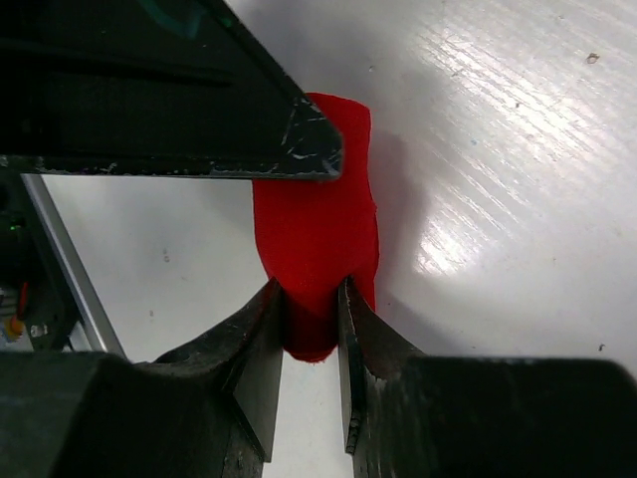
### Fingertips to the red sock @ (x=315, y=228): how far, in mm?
33 mm

